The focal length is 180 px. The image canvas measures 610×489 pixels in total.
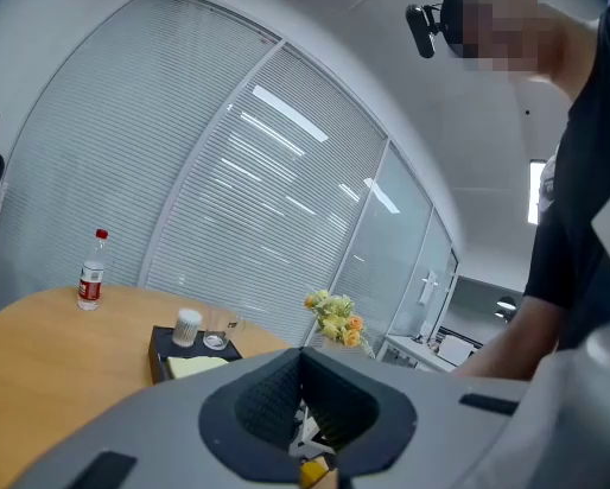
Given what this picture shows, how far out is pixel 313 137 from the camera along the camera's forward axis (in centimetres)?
102.9

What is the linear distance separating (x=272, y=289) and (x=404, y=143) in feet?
5.838

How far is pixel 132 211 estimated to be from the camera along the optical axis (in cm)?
61.2

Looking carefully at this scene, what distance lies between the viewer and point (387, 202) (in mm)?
1447

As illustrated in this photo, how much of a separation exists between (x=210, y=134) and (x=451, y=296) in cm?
417.8

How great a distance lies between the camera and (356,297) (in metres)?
1.405

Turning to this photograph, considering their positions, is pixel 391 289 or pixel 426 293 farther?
pixel 426 293

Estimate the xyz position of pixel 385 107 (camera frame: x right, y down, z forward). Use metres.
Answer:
(0.729, -1.241, 1.339)

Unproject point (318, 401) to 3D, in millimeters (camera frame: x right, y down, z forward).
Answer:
(8, 85, 77)

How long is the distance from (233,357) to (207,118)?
102.8 centimetres

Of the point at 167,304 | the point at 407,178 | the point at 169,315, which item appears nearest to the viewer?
the point at 169,315

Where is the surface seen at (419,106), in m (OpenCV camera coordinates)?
(1.263, -1.525, 1.520)

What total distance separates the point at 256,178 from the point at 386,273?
1.357 meters

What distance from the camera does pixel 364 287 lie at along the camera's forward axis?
1.442 meters

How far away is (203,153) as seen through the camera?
742mm

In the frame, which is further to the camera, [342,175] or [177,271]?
[342,175]

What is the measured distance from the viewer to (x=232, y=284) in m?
0.896

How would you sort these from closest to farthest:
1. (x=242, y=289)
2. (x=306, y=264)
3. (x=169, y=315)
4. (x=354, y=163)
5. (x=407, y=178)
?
(x=169, y=315)
(x=242, y=289)
(x=306, y=264)
(x=354, y=163)
(x=407, y=178)

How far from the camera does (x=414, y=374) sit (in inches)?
2.32

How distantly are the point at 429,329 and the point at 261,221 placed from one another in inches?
97.17

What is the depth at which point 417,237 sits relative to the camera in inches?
70.47

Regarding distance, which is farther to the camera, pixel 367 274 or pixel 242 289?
pixel 367 274

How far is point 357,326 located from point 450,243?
3.002 metres
